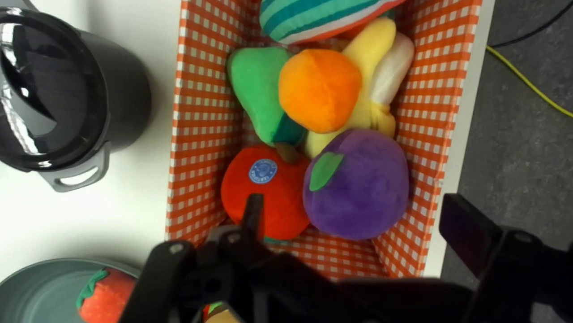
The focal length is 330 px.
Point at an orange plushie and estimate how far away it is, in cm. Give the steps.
Pixel: (321, 76)
Opposite edges: (300, 125), (335, 51)
Span in pixels = √((335 - 300)² + (125 - 51)²) = 82 px
Actual span ≈ 5.2 cm
Depth = focal length · actual span / span in pixels = 330 · 5.2 / 82 = 20.9 cm
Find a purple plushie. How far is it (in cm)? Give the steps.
Pixel: (355, 196)
Opposite edges: (356, 129), (356, 239)
Span in pixels = 239 - 129 = 110 px
Actual span ≈ 7.0 cm
Depth = focal length · actual span / span in pixels = 330 · 7.0 / 110 = 21.0 cm
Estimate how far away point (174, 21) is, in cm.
30.1
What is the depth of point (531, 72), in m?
0.995
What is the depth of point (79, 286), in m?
0.348
